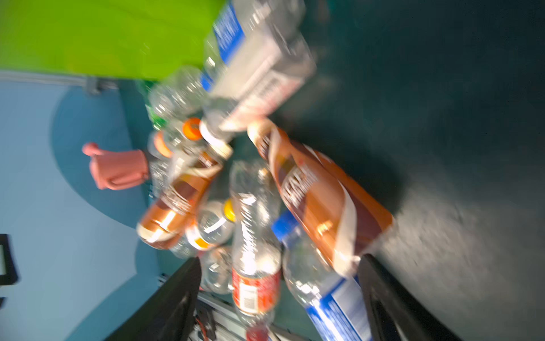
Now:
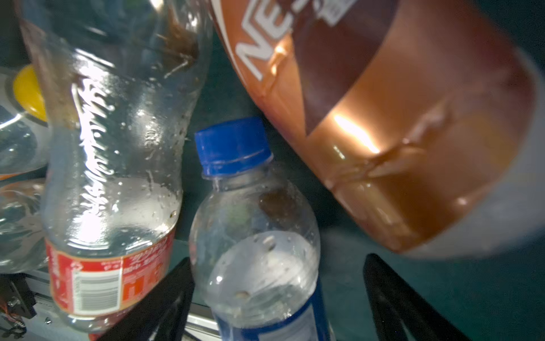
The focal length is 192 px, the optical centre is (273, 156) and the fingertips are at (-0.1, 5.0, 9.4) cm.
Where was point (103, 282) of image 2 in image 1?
[252, 292]
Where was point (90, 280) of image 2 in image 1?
[247, 290]
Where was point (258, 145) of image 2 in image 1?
[293, 224]
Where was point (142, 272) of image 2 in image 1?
[265, 292]
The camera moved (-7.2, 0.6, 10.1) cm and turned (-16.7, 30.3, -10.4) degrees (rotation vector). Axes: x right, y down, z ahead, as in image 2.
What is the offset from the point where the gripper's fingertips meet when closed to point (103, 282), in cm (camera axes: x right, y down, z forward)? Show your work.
Match in image 1: (252, 292)
Lens distortion: small, but non-square pixels can throw off triangulation
Depth ~ 9.4 cm
Right of the camera ~ -8.4 cm
Down from the camera ~ 5.9 cm
Offset = (right, down, depth) - fingertips = (-8.4, 5.9, 9.4) - (-0.1, 5.0, 9.4) = (-8.3, 0.9, 0.0) cm
If I closed now, would that point be between the fingertips? no
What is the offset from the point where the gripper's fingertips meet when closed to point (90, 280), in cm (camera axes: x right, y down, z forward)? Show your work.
Match in image 1: (247, 290)
Lens distortion: small, but non-square pixels can throw off triangulation
Depth ~ 9.2 cm
Right of the camera ~ -8.8 cm
Down from the camera ~ 5.6 cm
Offset = (right, down, depth) - fingertips = (-8.8, 5.6, 9.2) - (-0.1, 5.0, 9.4) = (-8.7, 0.6, -0.2) cm
If I closed now, would that point be between the fingertips? no
